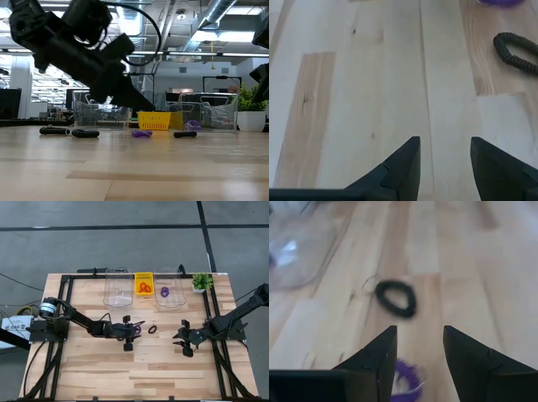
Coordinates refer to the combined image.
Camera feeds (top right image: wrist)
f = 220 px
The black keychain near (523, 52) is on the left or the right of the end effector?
For the black keychain near (523, 52), it's right.
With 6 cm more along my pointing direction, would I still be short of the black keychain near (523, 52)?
Yes.
